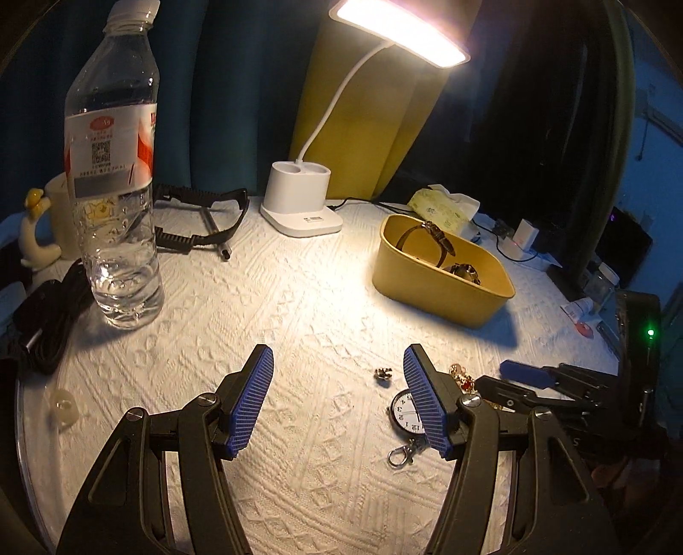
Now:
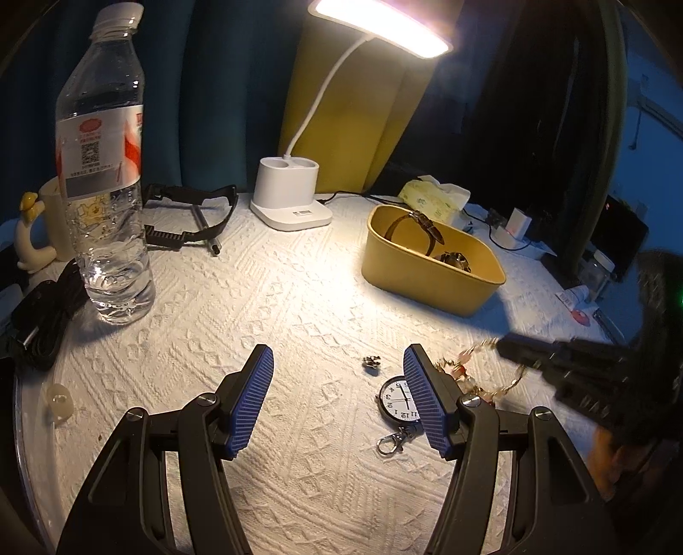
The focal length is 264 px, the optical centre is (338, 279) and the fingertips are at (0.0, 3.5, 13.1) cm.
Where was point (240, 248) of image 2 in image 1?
[250, 253]
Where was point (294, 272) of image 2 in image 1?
[306, 280]
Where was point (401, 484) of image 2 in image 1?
[410, 495]
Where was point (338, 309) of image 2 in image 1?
[349, 320]
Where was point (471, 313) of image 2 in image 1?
[480, 325]
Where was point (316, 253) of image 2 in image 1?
[326, 261]
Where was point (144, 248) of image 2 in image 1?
[154, 252]
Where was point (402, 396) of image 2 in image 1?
[413, 408]
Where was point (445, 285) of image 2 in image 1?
[455, 297]
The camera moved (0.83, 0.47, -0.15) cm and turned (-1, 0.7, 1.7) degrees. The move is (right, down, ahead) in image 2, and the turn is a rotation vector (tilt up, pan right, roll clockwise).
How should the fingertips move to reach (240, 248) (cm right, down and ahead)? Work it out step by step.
Match in image 1: (250, 253)
Lens distortion: small
Corrected for the turn = (250, 253) rotated by (1, -0.7, -1.7) degrees = (245, 251)
Shift in x = 245 − 240 = 5 px, too small to triangulate
Estimated depth ≈ 26.7 cm
Right of the camera ≈ -10.5 cm
Down from the camera ≈ -3.3 cm
Offset = (right, down, depth) − fingertips = (-10.5, -3.3, 26.7) − (0.0, 3.5, 13.1) = (-10.5, -6.8, 13.6) cm
Is that point where the fingertips would close? no
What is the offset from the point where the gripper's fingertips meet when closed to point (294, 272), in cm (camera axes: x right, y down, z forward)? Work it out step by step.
Match in image 1: (306, 280)
Lens distortion: small
Corrected for the turn = (306, 280) rotated by (1, -0.7, -1.7) degrees = (303, 276)
Shift in x = 303 − 294 = 9 px, too small to triangulate
Estimated depth ≈ 25.8 cm
Right of the camera = (x − centre x) × depth ÷ focal length = (294 − 338) × 25.8 ÷ 264 = -4.3 cm
Down from the camera = (y − centre y) × depth ÷ focal length = (272 − 279) × 25.8 ÷ 264 = -0.7 cm
Offset = (right, down, depth) − fingertips = (-4.3, -0.7, 25.8) − (0.0, 3.5, 13.1) = (-4.3, -4.2, 12.7) cm
Is that point where the fingertips would close? no
